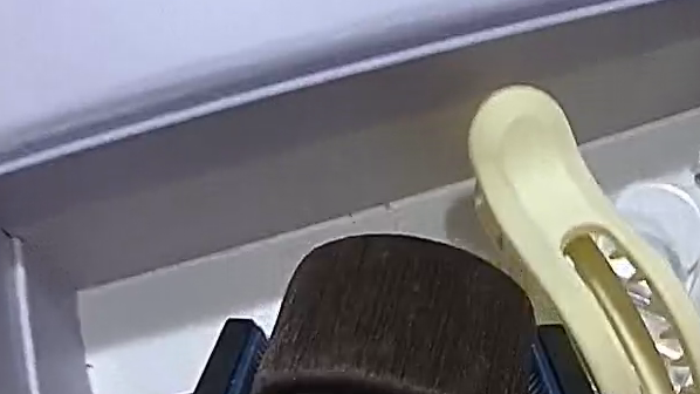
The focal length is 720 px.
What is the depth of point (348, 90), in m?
0.127
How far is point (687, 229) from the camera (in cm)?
16.8
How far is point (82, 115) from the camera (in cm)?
11.3
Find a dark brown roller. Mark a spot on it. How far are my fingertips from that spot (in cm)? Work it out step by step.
Where the fingertips would meet: pixel (385, 339), depth ~ 13.1 cm
Dark brown roller: pixel (392, 366), depth ~ 8.9 cm
Forward = object depth - fingertip depth = 8.9 - 13.1 = -4.2 cm
Right of the fingertips ~ 0.1 cm
Down from the fingertips ~ -0.7 cm
Total distance = sqrt(forward**2 + right**2 + down**2) = sqrt((-4.2)**2 + 0.1**2 + (-0.7)**2) = 4.3 cm
